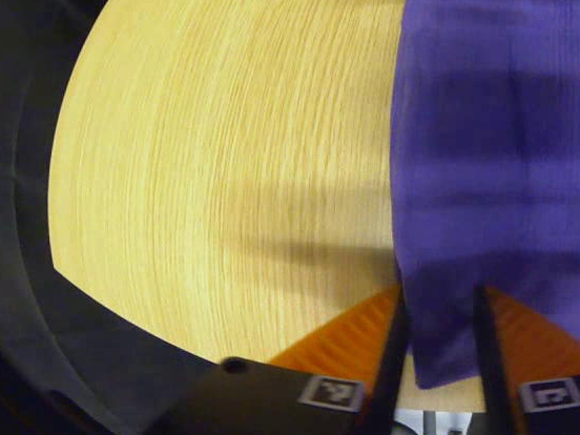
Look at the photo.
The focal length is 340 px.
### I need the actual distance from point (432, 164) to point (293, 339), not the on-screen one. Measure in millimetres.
Roughly 122 mm in a straight line.

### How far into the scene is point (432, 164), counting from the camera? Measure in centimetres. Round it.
13 cm from the camera.

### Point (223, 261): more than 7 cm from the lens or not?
Yes.

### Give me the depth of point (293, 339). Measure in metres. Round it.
Somewhere near 0.17 m.

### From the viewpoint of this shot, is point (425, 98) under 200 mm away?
Yes.

